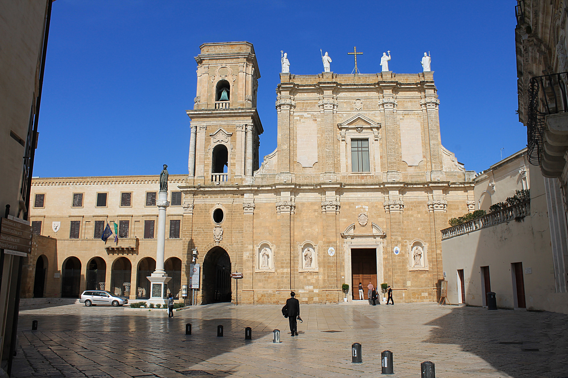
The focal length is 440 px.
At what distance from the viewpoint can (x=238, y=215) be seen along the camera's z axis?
97.7 feet

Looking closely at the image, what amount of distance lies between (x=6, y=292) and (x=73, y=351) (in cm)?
346

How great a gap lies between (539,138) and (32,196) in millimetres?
42374

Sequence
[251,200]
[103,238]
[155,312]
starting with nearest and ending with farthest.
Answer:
[155,312], [251,200], [103,238]

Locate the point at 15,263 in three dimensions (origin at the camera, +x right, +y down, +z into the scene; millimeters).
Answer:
(-5437, 1511, 8898)

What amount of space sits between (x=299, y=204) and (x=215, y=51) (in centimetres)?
1314

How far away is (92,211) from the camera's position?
40.0 metres

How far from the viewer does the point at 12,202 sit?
27.5 feet

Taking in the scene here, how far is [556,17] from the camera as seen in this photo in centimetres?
1103

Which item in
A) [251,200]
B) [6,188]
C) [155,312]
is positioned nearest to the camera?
[6,188]

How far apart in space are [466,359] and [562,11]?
25.9 feet

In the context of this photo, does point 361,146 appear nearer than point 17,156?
No

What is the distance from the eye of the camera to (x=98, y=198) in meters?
40.2

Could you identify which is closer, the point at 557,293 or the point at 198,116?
the point at 557,293

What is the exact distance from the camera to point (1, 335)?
8031mm

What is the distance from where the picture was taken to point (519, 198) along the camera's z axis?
20.6 meters

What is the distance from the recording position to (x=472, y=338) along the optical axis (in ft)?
39.2

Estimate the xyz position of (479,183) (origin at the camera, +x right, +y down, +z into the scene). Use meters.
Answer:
(12.98, -0.36, 29.17)

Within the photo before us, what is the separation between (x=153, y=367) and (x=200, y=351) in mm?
2149

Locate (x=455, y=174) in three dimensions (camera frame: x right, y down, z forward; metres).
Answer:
(11.53, -0.98, 29.47)

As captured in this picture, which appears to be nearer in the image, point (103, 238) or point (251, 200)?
point (251, 200)

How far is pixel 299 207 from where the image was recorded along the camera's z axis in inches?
1160

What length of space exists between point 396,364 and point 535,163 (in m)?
11.0
